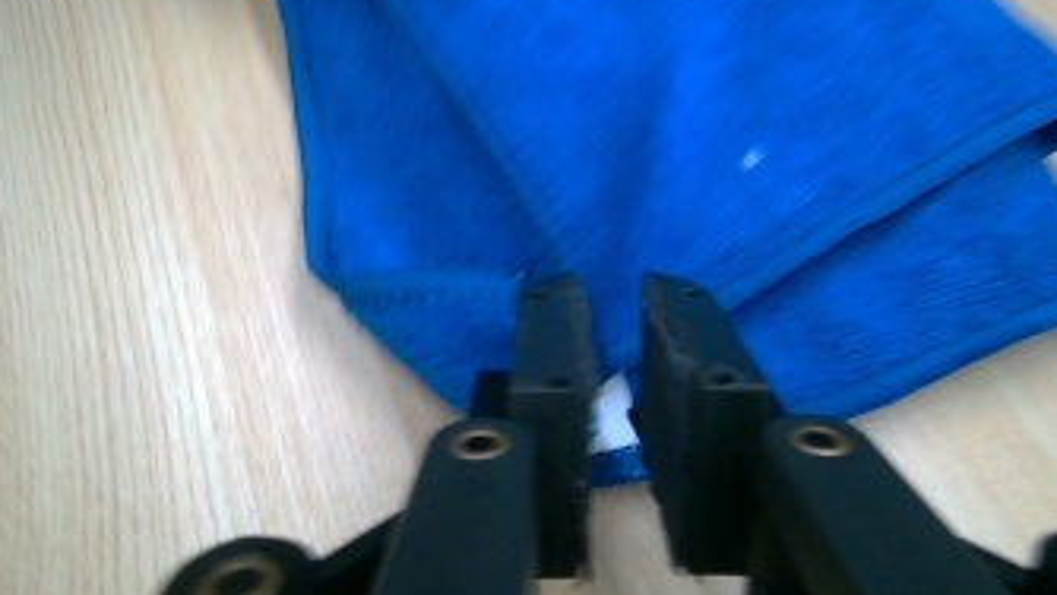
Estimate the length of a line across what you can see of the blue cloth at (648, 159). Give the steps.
Physical size ≈ 15.0 cm
Edge pixels: (305, 159), (1042, 159)
Apparent size = 1042 − 305 = 737 px
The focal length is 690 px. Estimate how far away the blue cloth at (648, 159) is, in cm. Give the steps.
Distance = focal length × physical size ÷ apparent size = 690 × 15.0 ÷ 737 = 14.0 cm
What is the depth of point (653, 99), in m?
0.15
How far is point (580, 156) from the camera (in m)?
0.14
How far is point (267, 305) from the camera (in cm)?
13.5
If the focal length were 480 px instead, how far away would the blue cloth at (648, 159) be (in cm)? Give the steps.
Distance = focal length × physical size ÷ apparent size = 480 × 15.0 ÷ 737 = 9.8 cm
